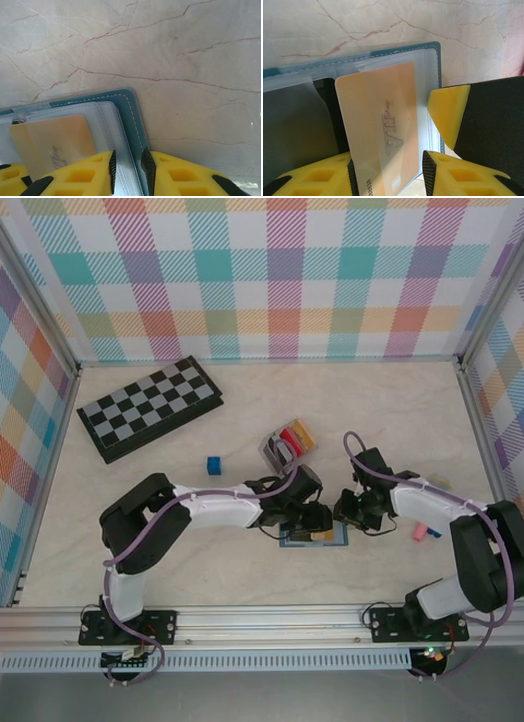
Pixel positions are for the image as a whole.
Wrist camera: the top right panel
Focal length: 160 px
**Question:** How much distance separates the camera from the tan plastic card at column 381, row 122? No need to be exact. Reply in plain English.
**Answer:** I'd estimate 0.09 meters.

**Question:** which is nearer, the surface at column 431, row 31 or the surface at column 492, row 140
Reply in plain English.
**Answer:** Pretty sure it's the surface at column 492, row 140.

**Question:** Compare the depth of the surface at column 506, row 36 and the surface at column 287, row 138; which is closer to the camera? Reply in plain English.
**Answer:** The closer one is the surface at column 287, row 138.

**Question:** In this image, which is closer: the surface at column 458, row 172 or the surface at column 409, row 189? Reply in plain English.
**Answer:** The surface at column 458, row 172 is nearer.

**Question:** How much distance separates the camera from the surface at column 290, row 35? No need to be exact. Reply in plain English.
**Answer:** The depth is 0.07 meters.

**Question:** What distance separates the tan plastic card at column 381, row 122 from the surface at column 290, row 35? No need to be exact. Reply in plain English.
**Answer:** Approximately 0.06 meters.

